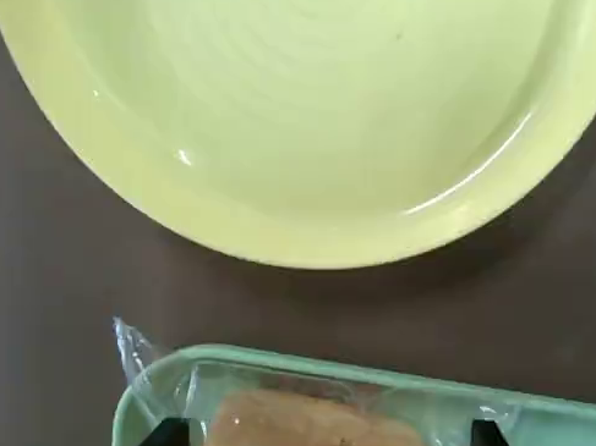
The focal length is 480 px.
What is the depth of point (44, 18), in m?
0.138
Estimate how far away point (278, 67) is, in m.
0.150
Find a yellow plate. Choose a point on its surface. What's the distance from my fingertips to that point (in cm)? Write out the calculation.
Where the fingertips would meet: pixel (334, 426), depth ≈ 15.6 cm
Yellow plate: pixel (310, 120), depth ≈ 15.3 cm
Ahead = object depth - fingertip depth = 15.3 - 15.6 = -0.3 cm
Right of the fingertips ≈ -0.8 cm
Down from the fingertips ≈ -10.0 cm
Total distance = sqrt(ahead^2 + right^2 + down^2) = sqrt((-0.3)^2 + (-0.8)^2 + (-10.0)^2) = 10.0 cm
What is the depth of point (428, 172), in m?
0.156
